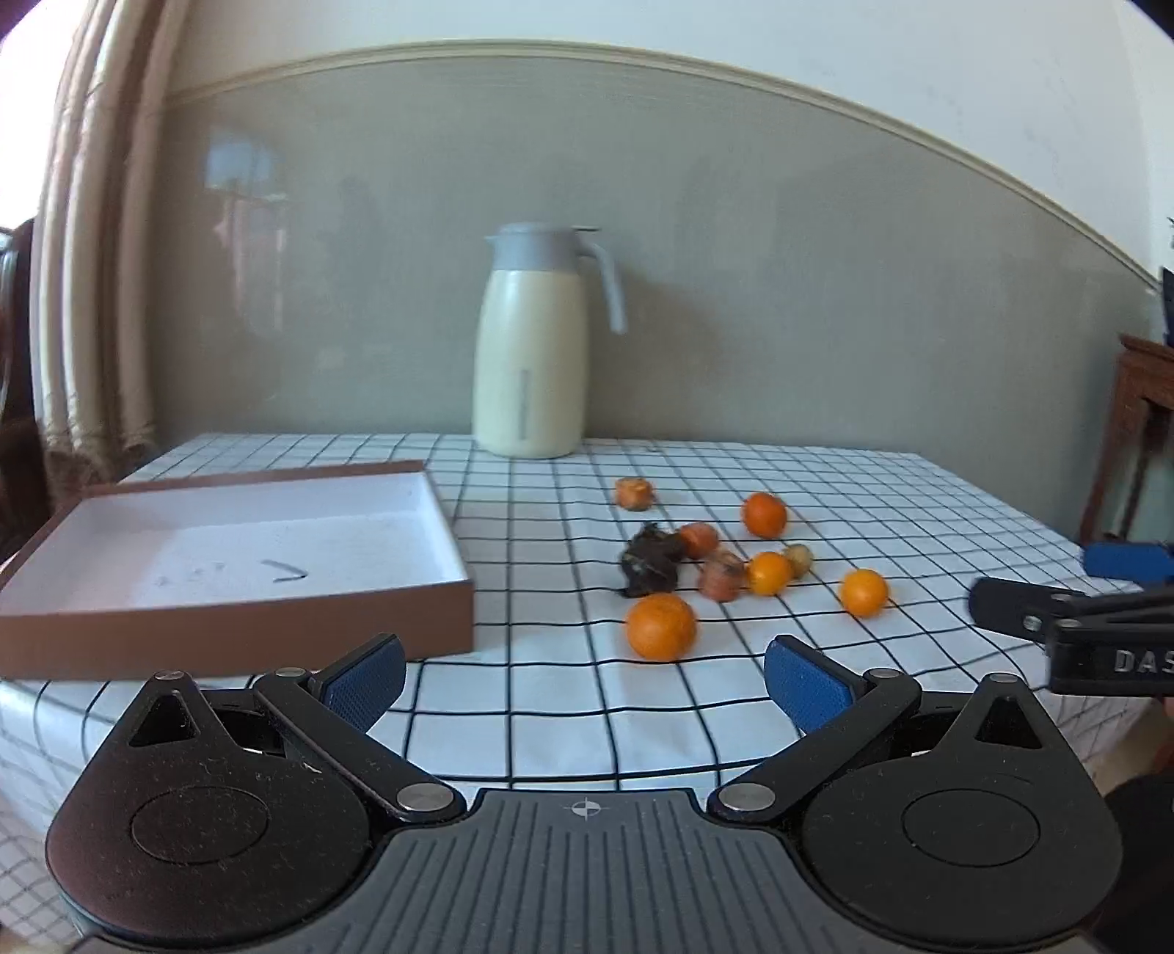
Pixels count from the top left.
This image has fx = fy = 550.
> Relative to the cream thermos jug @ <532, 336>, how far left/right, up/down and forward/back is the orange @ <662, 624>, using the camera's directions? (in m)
right: 0.102; down: 0.254; back: 0.293
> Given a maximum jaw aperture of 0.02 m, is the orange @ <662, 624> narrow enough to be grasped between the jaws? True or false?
False.
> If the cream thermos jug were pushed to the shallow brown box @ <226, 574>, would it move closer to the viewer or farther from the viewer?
closer
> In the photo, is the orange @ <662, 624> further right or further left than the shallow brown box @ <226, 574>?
right
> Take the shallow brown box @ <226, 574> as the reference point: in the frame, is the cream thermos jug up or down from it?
up
